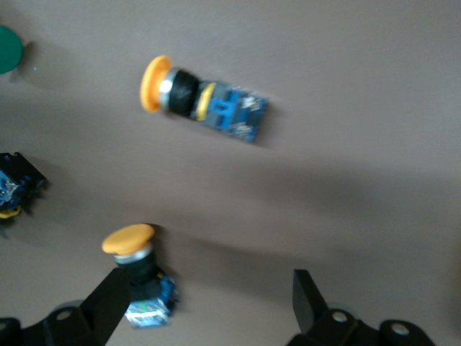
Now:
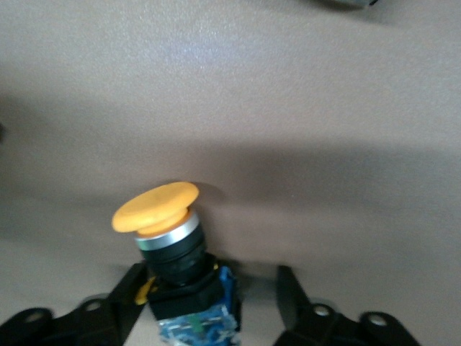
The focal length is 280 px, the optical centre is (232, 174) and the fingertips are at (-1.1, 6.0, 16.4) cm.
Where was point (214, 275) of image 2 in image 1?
[157, 280]
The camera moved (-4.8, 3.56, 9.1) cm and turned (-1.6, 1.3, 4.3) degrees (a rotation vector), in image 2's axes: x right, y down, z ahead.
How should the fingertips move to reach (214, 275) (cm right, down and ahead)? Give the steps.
Same point in image 1: (157, 280)
Lens distortion: small
Corrected for the turn = (157, 280) rotated by (1.6, -1.3, -4.3) degrees = (159, 277)
Disparity in x = 159 − 214 = -55 px
Pixels from centre = 159 − 232 = -73 px
Depth = (focal length × move right − pixels from centre × move ahead) / disparity = (280 × (-4.8) − (-73) × 9.1) / (-55) = (-1344 − (-664.3)) / (-55) = -679.7 / (-55) = 12.4 cm
Right of the camera = (x − centre x) × depth / focal length = (214 − 232) × 12.4 / 280 = -0.8 cm
Down from the camera = (y − centre y) × depth / focal length = (275 − 174) × 12.4 / 280 = 4.5 cm
From the fingertips = (right, down, depth) − fingertips = (-0.8, 4.5, 12.4) − (-1.1, 6.0, 16.4) = (0.3, -1.5, -4.0) cm
Between the fingers? no
